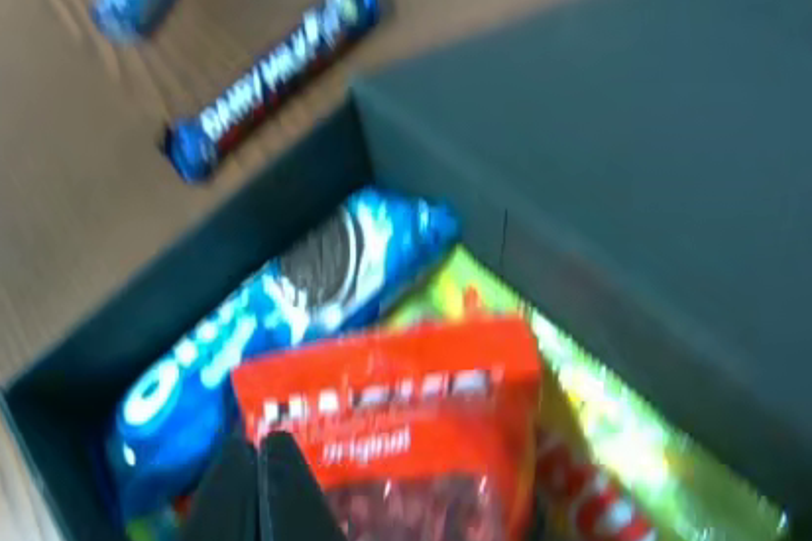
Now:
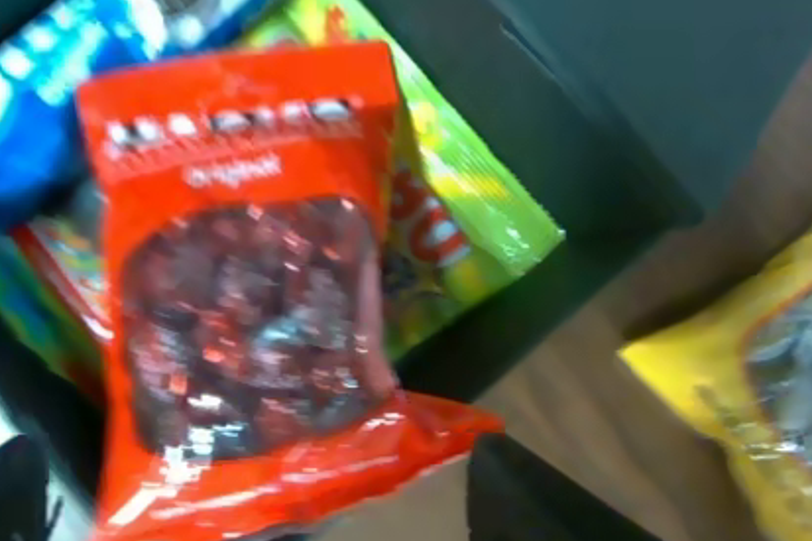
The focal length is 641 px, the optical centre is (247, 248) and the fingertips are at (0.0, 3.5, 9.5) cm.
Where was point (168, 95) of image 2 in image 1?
[311, 375]
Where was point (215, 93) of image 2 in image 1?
[355, 371]
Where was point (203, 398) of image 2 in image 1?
out of view
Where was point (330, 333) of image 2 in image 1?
out of view
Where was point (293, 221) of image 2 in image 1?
[427, 499]
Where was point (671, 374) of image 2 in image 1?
out of view
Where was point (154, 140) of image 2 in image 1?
[299, 417]
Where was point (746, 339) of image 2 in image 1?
out of view
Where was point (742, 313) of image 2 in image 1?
out of view
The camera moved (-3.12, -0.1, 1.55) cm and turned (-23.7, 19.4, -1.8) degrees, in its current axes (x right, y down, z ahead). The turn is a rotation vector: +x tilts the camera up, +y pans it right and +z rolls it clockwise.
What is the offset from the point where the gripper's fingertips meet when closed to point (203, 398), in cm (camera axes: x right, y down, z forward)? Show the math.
Same point in image 1: out of view, so can't triangulate
Estimated depth ≈ 14.9 cm
Right of the camera = (x − centre x) × depth ÷ focal length = (203 − 247) × 14.9 ÷ 641 = -1.0 cm
Down from the camera = (y − centre y) × depth ÷ focal length = (398 − 248) × 14.9 ÷ 641 = 3.5 cm
From the fingertips = (right, down, depth) − fingertips = (-1.0, 3.5, 14.9) − (0.0, 3.5, 9.5) = (-1.0, 0.0, 5.4) cm
Between the fingers? no
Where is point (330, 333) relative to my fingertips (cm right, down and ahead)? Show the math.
Same point in image 1: out of view, so can't triangulate
Estimated depth ≈ 15.5 cm
Right of the camera = (x − centre x) × depth ÷ focal length = (330 − 247) × 15.5 ÷ 641 = 2.0 cm
Down from the camera = (y − centre y) × depth ÷ focal length = (333 − 248) × 15.5 ÷ 641 = 2.1 cm
From the fingertips = (right, down, depth) − fingertips = (2.0, 2.1, 15.5) − (0.0, 3.5, 9.5) = (2.0, -1.4, 6.0) cm
Between the fingers? no
